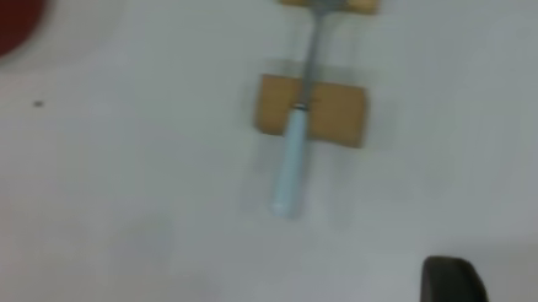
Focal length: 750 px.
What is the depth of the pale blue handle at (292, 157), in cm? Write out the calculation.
Real size ≈ 6.1 cm
Opposite edges: (282, 216), (302, 109)
Apparent size = √((302 − 282)² + (216 − 109)²) = 109 px
Distance = focal length × real size ÷ apparent size = 750 × 6.1 ÷ 109 = 42.0 cm
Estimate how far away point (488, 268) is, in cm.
41.8
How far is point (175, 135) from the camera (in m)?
0.46
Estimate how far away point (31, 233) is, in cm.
45.8
